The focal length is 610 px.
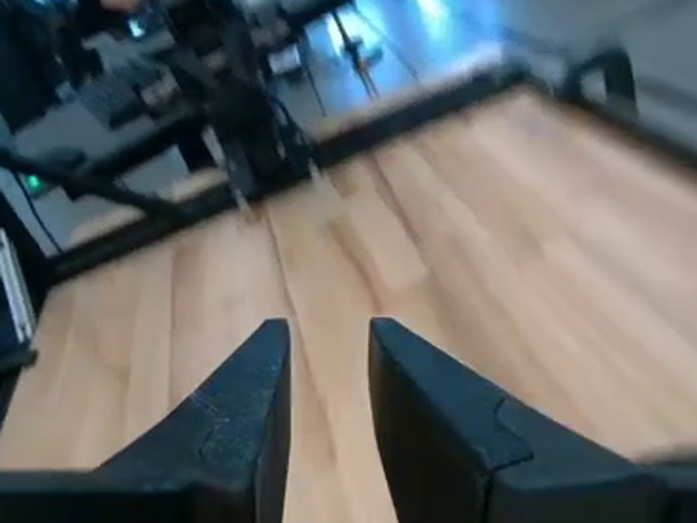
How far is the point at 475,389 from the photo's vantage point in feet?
0.260

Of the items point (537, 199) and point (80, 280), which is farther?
point (80, 280)

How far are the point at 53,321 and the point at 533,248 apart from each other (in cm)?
56.8

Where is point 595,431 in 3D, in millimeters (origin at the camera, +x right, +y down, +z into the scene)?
(152, 105, 403)

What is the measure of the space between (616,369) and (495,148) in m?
0.364

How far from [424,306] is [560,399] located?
14.9 centimetres

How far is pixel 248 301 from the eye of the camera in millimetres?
640

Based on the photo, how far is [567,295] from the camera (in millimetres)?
508

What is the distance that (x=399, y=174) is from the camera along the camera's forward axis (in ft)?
2.499

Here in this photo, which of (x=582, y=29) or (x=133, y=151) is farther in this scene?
(x=582, y=29)

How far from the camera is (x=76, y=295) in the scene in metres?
0.779

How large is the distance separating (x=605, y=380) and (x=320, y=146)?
0.532 metres

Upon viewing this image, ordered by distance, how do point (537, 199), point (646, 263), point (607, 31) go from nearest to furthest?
point (646, 263), point (537, 199), point (607, 31)

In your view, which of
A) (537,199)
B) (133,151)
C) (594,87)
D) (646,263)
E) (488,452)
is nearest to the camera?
(488,452)

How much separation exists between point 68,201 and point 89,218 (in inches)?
4.07

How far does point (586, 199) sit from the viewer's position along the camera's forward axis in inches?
23.82

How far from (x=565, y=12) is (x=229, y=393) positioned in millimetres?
3823

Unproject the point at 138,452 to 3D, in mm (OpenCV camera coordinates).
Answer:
(-21, 19, 60)

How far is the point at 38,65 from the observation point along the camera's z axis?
349.7 cm

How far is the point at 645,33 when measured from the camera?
290.9 centimetres

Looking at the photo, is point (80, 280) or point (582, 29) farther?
point (582, 29)

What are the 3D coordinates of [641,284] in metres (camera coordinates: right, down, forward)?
(0.222, 0.017, 0.496)

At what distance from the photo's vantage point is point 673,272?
1.624 ft
